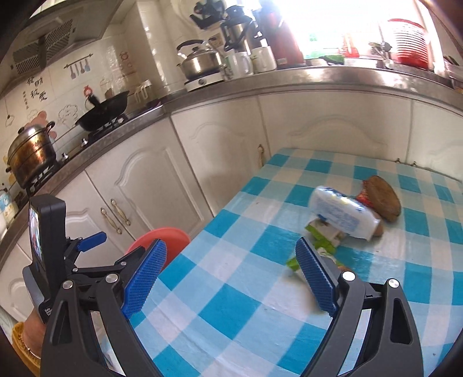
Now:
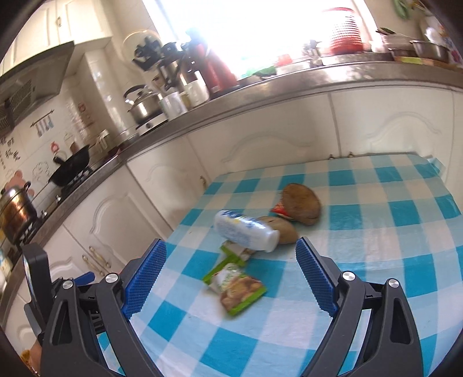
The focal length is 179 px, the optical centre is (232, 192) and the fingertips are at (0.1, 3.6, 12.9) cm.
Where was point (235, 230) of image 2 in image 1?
[343, 211]
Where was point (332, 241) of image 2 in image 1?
[407, 241]
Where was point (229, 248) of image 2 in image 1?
[318, 230]
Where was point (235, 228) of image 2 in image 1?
[343, 208]
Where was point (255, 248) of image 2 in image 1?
[355, 235]
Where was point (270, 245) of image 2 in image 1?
[370, 234]
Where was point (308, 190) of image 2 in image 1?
[389, 187]
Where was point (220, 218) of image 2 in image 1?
[323, 194]
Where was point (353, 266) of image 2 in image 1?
[424, 268]
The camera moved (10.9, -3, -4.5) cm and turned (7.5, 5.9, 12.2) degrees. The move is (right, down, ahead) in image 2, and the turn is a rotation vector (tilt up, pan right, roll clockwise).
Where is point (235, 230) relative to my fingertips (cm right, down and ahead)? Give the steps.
Same point in image 1: (343, 211)
Lens distortion: too large to triangulate
Estimated depth ≈ 23.2 cm
Right of the camera = (x − centre x) × depth / focal length = (235 − 232) × 23.2 / 179 = 0.4 cm
Down from the camera = (y − centre y) × depth / focal length = (230 − 192) × 23.2 / 179 = 4.9 cm
Offset = (right, down, depth) − fingertips = (0.4, 4.9, 23.2) − (0.1, 3.6, 12.9) = (0.3, 1.3, 10.3) cm
If I closed now, would that point be between the fingertips? no
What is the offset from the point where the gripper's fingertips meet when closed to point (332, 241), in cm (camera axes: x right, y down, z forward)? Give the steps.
Same point in image 1: (407, 241)
Lens distortion: too large to triangulate
Estimated depth ≈ 21.8 cm
Right of the camera ≈ 14.1 cm
Down from the camera ≈ 7.0 cm
Offset = (right, down, depth) − fingertips = (14.1, 7.0, 21.8) − (0.1, 3.6, 12.9) = (14.0, 3.4, 8.9) cm
If I closed now, would that point be between the fingertips? no
